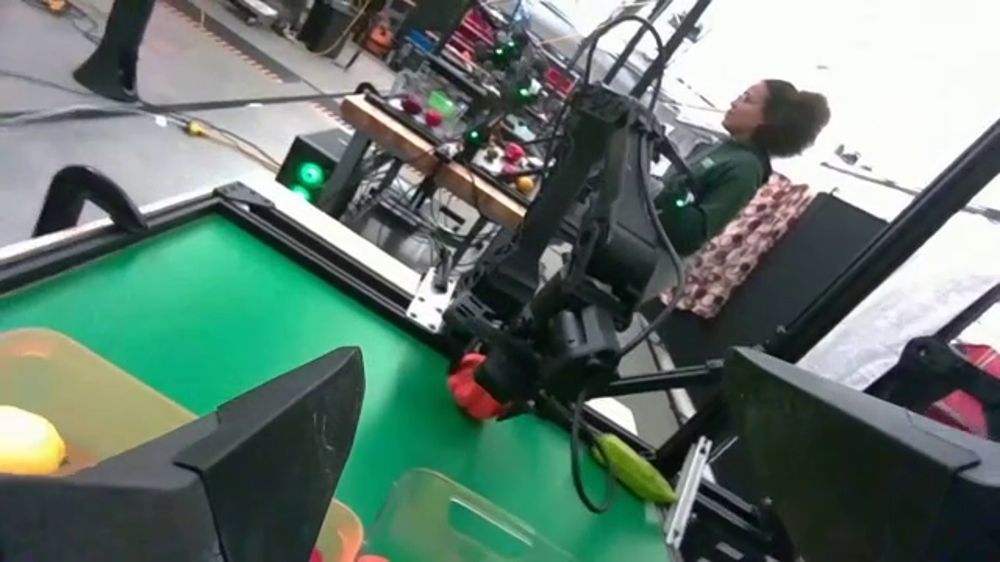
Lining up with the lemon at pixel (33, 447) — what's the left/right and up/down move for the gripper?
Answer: left 26.6 cm / down 12.0 cm
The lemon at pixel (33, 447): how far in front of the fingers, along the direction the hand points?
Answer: 12.9 cm
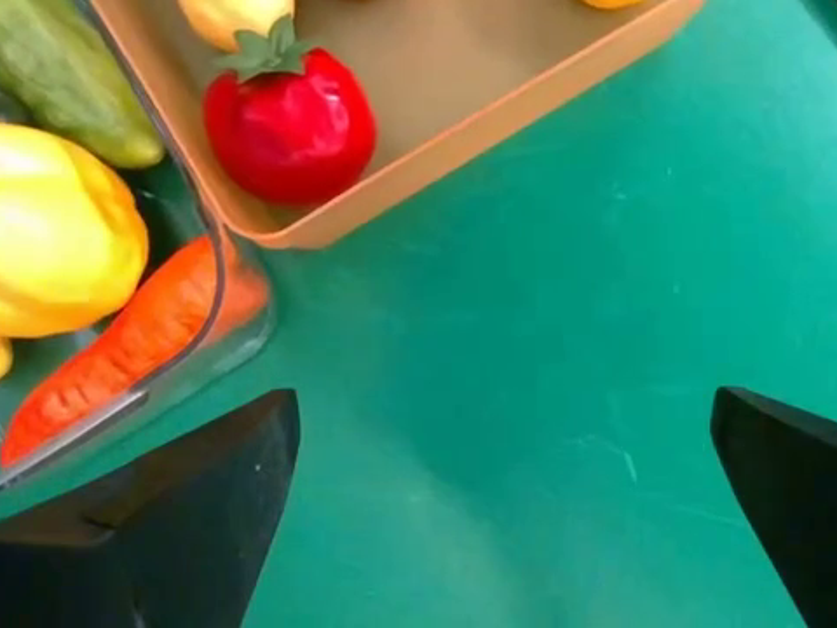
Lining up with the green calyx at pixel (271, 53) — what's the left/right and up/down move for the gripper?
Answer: left 9.0 cm / up 7.5 cm
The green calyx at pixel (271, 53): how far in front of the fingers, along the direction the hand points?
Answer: 15.8 cm
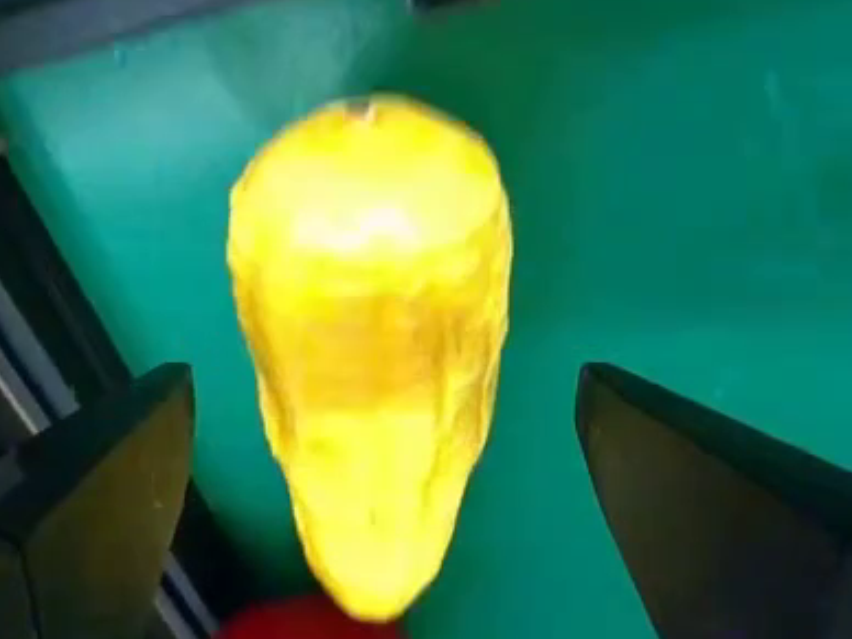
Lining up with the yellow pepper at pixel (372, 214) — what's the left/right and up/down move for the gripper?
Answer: left 0.5 cm / up 3.5 cm
